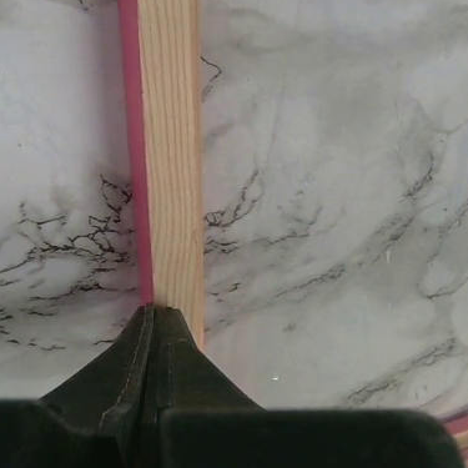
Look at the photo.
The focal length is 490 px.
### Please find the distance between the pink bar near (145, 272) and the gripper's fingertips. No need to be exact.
0.02 m

